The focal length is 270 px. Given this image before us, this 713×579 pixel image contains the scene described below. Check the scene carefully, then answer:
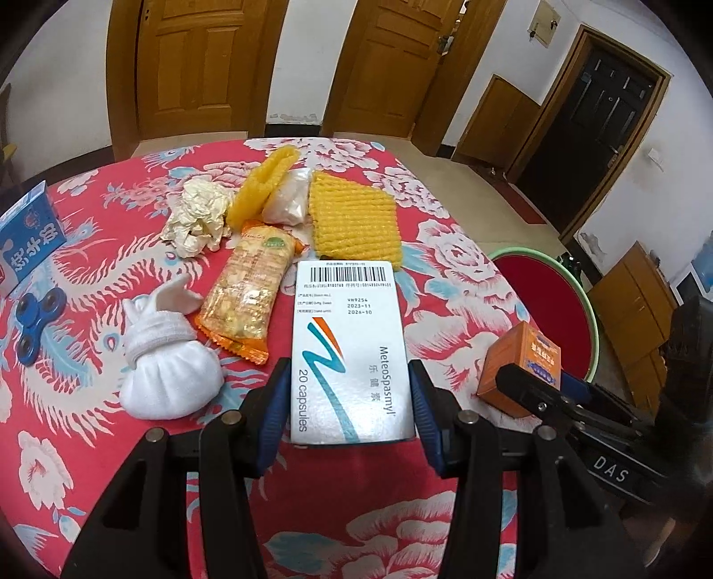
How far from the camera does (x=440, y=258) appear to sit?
0.254 metres

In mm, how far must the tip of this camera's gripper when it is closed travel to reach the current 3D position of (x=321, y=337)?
26

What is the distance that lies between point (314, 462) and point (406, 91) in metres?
2.294

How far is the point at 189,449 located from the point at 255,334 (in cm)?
8.8

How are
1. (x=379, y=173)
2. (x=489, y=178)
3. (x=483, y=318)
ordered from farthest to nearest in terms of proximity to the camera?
(x=489, y=178)
(x=379, y=173)
(x=483, y=318)

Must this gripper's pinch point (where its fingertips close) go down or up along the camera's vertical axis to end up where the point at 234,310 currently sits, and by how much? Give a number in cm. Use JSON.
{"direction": "up", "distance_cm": 2.6}

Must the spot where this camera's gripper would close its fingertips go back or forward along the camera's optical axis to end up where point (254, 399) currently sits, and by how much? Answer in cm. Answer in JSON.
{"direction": "back", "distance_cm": 4.4}

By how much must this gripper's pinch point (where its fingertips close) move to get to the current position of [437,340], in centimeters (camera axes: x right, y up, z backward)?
(6.2, 0.1, -6.4)

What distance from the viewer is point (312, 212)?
19.9cm

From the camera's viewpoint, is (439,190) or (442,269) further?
(439,190)

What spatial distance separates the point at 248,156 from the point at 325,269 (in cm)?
25.1

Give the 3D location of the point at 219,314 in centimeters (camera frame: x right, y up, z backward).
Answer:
(-7.9, -1.2, -14.7)

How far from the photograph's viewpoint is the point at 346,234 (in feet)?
0.635

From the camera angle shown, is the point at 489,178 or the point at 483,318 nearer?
the point at 483,318

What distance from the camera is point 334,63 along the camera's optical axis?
1.143m

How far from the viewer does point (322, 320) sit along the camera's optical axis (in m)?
0.119

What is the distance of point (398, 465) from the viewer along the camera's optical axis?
0.444ft

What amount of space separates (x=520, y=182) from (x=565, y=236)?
78.6cm

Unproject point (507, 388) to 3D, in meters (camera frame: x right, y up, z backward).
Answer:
(0.091, -0.055, -0.137)

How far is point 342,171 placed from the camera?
31.1 centimetres

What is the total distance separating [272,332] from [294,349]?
0.062 metres

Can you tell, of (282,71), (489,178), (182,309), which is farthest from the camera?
(489,178)

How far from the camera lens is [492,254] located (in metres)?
0.355

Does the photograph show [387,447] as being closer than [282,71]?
Yes

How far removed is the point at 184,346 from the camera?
0.117m

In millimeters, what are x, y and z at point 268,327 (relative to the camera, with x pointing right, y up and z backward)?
(-54, -21, -169)

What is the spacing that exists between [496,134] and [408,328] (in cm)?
248.8
